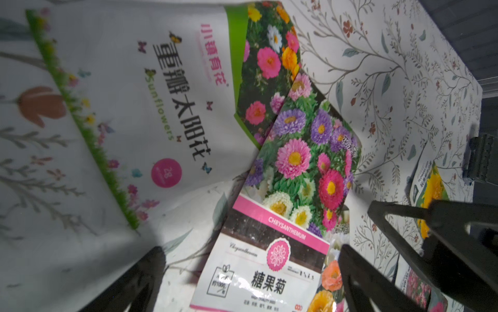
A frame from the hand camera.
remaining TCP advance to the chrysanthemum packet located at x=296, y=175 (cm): 6
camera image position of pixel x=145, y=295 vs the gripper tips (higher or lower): lower
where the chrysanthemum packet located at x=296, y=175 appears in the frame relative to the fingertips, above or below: above
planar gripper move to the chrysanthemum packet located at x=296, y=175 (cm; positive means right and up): 4, 1
